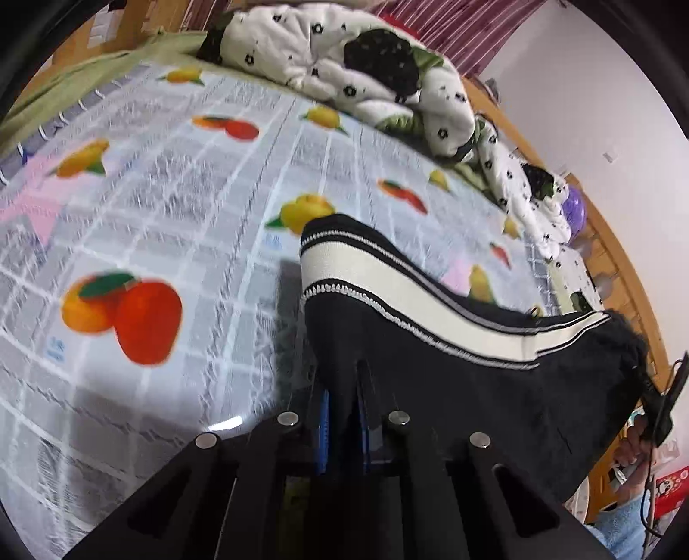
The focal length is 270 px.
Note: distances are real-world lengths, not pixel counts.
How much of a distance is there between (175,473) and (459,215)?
1.579ft

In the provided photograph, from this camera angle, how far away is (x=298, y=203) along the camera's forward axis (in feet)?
0.746

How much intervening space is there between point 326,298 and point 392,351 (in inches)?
1.86

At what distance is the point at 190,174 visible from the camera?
181mm

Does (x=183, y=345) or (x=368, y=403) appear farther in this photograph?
(x=183, y=345)

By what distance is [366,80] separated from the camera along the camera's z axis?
1.224ft

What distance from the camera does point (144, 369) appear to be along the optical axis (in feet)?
0.348

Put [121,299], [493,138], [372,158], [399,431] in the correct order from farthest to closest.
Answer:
[493,138]
[372,158]
[121,299]
[399,431]

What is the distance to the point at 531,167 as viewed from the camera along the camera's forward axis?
2.726 ft

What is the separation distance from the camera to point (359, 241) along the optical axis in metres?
0.153

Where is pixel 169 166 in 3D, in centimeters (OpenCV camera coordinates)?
(-14.8, -11.4, 17.4)

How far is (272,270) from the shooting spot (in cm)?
17.9

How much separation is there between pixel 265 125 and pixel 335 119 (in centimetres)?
13.7

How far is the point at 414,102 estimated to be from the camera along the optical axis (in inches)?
16.55

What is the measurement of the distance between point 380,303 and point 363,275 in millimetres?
17

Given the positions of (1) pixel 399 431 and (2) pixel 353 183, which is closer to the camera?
(1) pixel 399 431

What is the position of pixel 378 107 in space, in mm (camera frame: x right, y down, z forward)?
(72, -365, 405)
